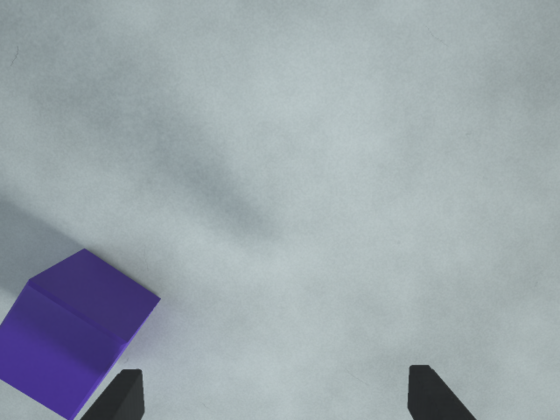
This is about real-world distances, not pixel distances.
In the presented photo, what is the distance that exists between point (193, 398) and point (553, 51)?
0.184m

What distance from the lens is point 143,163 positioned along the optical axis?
0.140m

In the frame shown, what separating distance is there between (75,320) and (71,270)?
21 mm

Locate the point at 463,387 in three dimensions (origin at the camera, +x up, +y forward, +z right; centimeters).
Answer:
(-7.1, 15.5, 7.3)

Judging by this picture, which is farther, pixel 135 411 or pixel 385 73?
pixel 385 73

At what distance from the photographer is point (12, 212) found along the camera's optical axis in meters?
0.144

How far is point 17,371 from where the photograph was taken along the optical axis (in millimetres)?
119

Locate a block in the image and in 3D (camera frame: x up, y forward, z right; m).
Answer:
[71,331], at (-0.036, 0.116, -0.062)

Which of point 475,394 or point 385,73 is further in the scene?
point 475,394

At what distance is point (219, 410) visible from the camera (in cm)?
15.9

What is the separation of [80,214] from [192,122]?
5.5 cm

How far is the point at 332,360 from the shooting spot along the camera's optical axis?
15.4cm

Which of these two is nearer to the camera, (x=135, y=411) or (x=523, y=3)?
(x=135, y=411)

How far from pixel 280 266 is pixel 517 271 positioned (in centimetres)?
8.9

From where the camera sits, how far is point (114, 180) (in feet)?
0.464

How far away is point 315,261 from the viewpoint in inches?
5.75

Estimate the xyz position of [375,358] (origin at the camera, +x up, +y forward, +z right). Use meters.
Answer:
(-0.058, 0.153, 0.038)

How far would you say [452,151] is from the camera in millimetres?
138
